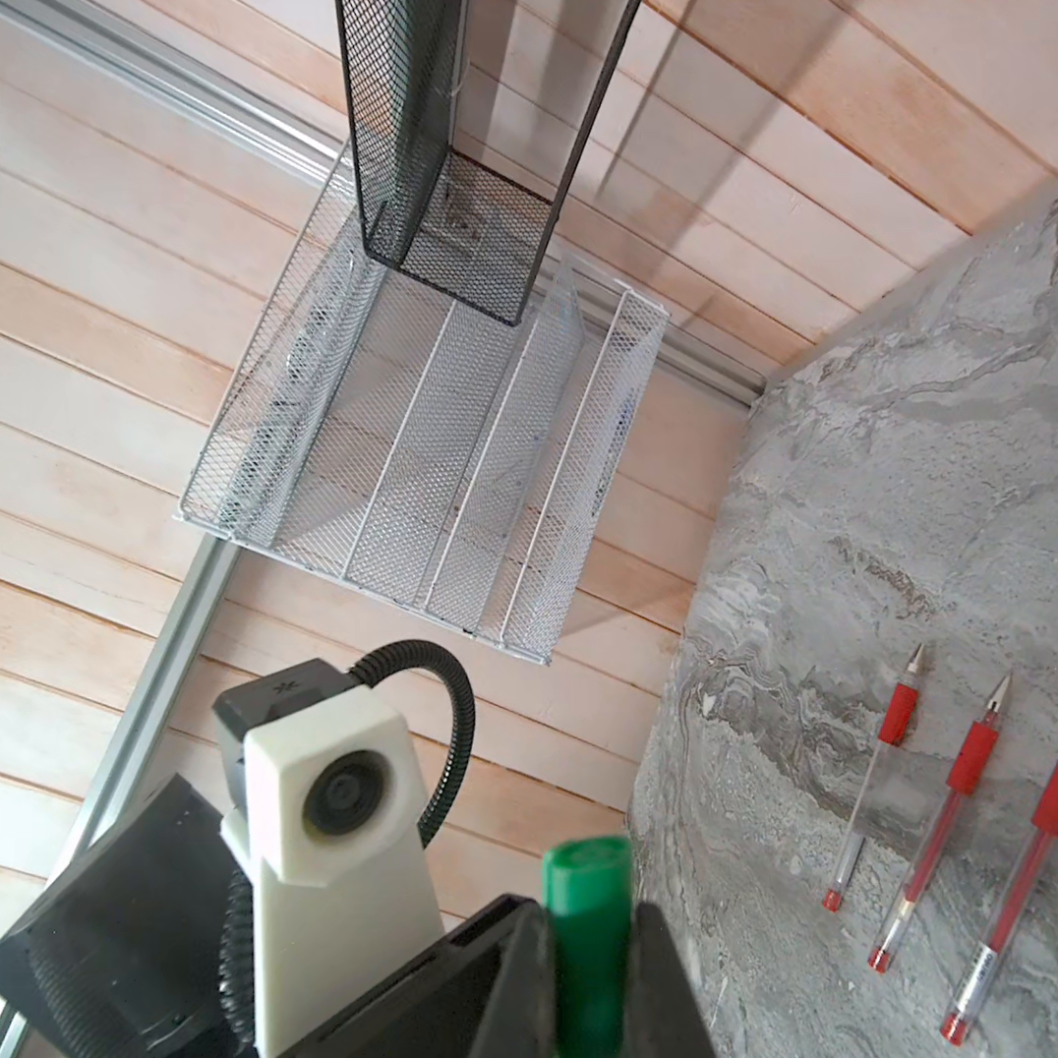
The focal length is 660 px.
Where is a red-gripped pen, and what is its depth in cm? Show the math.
Pixel: (968, 768)
Edge pixels: (878, 972), (1009, 674)
Size in pixels = sqrt((1009 - 878)**2 + (972 - 674)**2) = 326 px
Actual size ~ 14.1 cm
Distance = focal length * actual size / size in pixels = 660 * 14.1 / 326 = 28.5 cm
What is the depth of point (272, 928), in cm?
13.3
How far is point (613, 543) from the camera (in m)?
0.705
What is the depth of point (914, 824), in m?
0.315
